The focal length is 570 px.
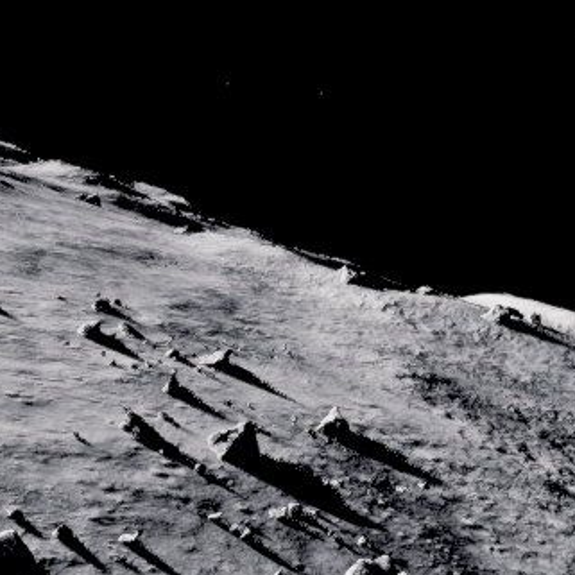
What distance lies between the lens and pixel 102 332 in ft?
91.9

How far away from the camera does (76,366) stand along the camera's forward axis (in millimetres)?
20595

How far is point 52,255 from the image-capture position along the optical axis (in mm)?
48823

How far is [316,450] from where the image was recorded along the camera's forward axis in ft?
71.6

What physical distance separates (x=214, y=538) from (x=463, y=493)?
47.7 ft

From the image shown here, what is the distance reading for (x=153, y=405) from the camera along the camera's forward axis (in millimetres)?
19483

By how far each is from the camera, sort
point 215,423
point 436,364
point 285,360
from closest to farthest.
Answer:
point 215,423
point 285,360
point 436,364

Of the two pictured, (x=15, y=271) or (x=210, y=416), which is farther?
(x=15, y=271)

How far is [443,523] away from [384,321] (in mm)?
54015

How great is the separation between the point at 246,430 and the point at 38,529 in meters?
9.24

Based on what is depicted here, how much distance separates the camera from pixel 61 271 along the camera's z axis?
139 feet

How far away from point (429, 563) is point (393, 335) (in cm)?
5054

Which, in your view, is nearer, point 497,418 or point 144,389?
point 144,389

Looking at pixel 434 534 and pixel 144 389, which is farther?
pixel 144 389

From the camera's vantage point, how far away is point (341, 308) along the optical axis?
247ft

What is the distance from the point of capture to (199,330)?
3769cm

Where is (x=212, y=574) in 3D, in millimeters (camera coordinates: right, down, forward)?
(-1432, 5236, 10499)

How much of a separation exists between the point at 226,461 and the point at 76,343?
1059 centimetres

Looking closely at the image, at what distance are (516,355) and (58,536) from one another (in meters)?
69.8

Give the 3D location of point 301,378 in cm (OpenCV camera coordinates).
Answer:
(58, 534, 3402)

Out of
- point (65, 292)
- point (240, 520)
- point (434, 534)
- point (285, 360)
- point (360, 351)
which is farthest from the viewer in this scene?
point (360, 351)

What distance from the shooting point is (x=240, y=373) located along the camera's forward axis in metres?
29.7

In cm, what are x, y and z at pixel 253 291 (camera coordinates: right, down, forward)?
(-463, 56, 7135)
